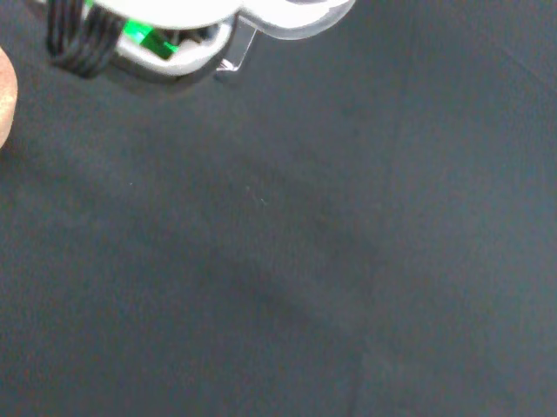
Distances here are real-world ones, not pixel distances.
* **the point at column 78, row 155 ↔ the point at column 290, row 105 distance:** 169mm
* **sensor-to-point at column 358, row 115 distance:** 448mm
* **the point at column 261, row 183 distance from viewpoint:** 366mm
* **line length the point at column 237, row 71 to the point at column 358, row 115:** 113mm
* **farther from viewpoint the point at column 290, row 105 vs the point at column 180, row 218:** the point at column 290, row 105
* **the point at column 180, row 218–the point at column 478, row 180 distance:** 303mm
* **lens-to-point at column 78, row 155 distance:** 306mm
